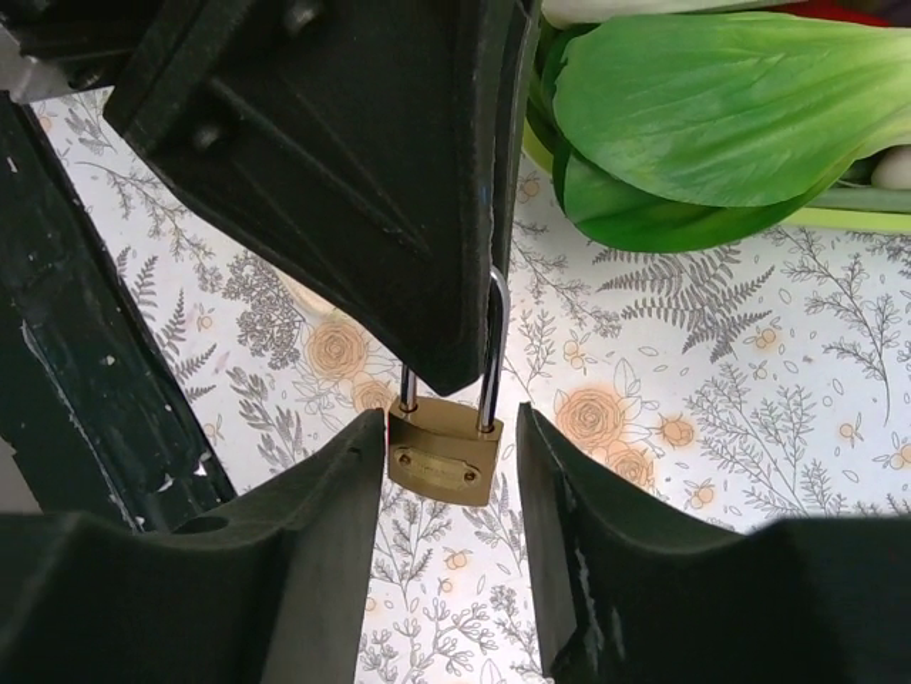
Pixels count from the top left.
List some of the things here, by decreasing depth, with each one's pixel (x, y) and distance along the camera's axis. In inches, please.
green basket: [859, 221], 10.6 in
green leafy vegetable: [605, 208], 9.7 in
green leafy vegetable: [743, 110], 8.4 in

